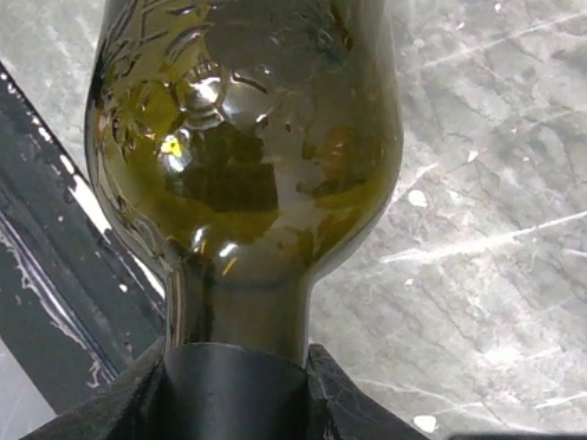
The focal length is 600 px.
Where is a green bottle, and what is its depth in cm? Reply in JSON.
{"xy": [242, 110], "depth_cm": 11.3}
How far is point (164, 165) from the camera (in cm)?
11.9
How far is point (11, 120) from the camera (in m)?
0.339
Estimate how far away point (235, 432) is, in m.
0.107
